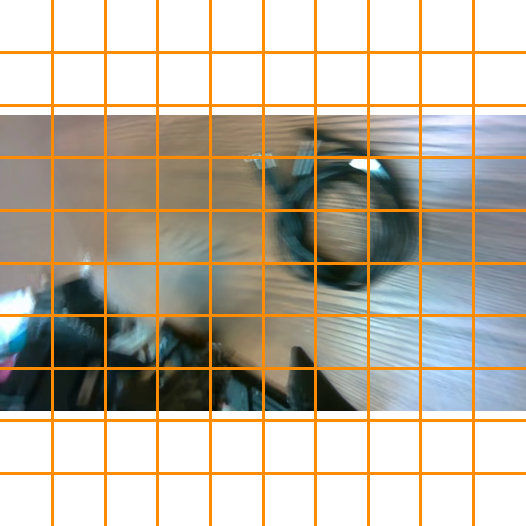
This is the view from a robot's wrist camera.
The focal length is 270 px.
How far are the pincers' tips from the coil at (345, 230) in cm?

17.6

